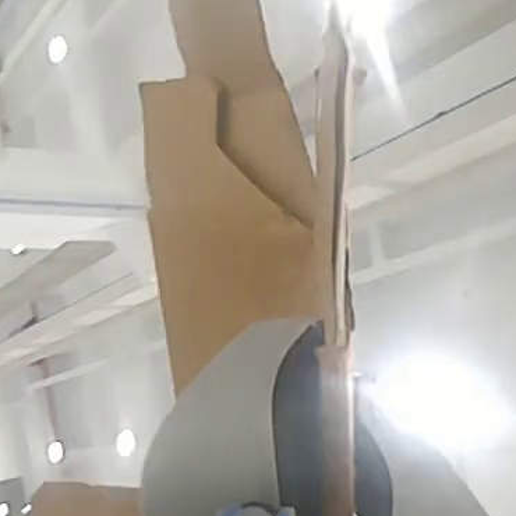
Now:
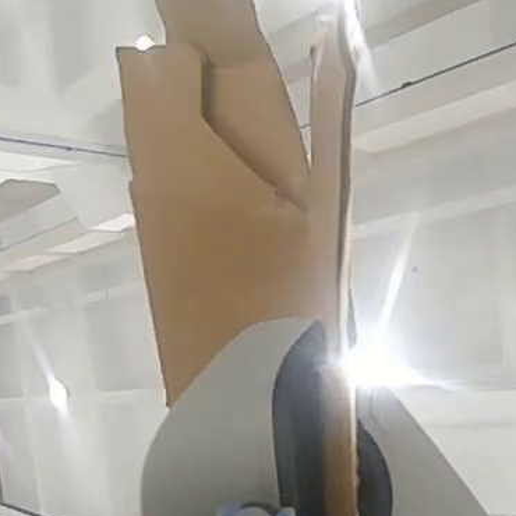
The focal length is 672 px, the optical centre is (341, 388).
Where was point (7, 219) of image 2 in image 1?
[70, 278]
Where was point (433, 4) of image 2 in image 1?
[462, 33]
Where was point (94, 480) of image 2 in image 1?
out of view
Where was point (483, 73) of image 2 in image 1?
out of view
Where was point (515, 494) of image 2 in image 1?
out of view
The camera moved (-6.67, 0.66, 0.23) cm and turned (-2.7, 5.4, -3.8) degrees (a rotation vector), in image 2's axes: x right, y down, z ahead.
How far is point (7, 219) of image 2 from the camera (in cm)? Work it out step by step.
In image 1: (70, 278)
Lens distortion: too large to triangulate
Estimated depth ≈ 754.2 cm
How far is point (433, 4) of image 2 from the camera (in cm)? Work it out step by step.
In image 1: (462, 33)
Lens distortion: too large to triangulate
Estimated depth ≈ 555.5 cm
